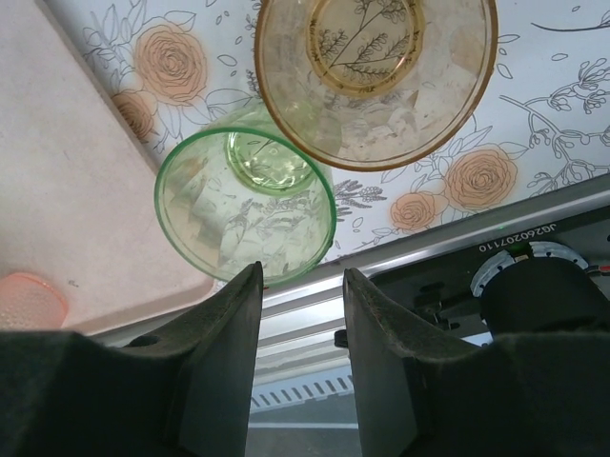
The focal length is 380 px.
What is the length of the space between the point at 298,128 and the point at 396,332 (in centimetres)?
8.4

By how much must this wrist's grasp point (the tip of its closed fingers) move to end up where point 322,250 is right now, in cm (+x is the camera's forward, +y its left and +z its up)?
(0.4, -0.8, 0.9)

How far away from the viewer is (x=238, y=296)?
10.8 cm

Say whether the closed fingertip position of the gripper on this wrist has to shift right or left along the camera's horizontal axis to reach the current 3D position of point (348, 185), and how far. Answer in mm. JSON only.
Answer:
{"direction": "right", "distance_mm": 26}

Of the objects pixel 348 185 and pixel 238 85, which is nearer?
pixel 238 85

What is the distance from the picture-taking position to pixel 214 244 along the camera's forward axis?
6.97 inches

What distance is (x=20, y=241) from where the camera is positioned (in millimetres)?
268

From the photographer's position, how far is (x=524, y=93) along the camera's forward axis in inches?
7.35

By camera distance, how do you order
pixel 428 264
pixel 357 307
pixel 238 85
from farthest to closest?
pixel 428 264
pixel 238 85
pixel 357 307

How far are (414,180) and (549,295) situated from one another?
3.64 inches

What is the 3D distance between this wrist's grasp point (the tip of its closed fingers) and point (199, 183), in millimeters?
75

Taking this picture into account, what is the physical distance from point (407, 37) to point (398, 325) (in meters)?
0.15

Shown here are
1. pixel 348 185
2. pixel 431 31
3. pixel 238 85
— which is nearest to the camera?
pixel 431 31

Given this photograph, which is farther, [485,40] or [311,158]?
[311,158]

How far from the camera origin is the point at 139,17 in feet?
0.60

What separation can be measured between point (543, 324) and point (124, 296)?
279mm

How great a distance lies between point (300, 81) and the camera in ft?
0.62

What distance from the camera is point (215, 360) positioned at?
0.239 ft

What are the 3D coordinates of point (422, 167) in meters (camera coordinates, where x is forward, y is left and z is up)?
(0.213, -0.066, 0.034)

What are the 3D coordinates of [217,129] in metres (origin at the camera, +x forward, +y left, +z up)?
(0.131, 0.031, 0.034)

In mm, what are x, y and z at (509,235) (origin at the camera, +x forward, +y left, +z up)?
(231, -126, -5)

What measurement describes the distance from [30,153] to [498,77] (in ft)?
0.89

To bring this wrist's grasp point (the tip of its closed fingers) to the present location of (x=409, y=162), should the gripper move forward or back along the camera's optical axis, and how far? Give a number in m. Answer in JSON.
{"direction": "back", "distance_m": 0.019}

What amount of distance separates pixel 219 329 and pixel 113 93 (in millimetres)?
179

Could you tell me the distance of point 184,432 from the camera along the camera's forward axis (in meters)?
0.06

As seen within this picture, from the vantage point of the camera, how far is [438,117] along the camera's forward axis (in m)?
0.13
